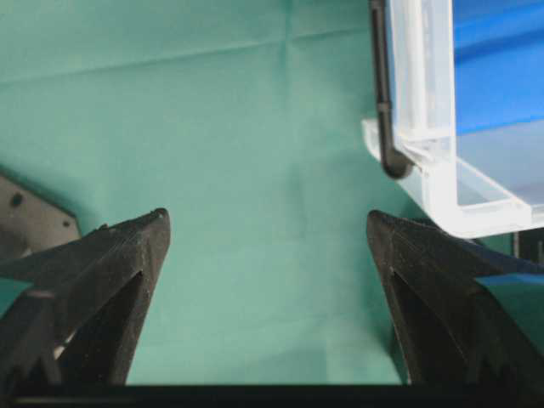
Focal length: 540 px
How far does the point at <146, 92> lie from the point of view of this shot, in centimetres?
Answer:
40.9 cm.
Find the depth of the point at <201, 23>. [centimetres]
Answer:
I'd say 39.6 cm.
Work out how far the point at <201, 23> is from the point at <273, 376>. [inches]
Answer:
Around 12.6 in.
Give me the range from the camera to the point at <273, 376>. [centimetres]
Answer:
I'd say 50.6 cm.
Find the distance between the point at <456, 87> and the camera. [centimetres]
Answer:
41.3 cm from the camera.
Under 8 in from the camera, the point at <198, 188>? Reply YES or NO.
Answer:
NO
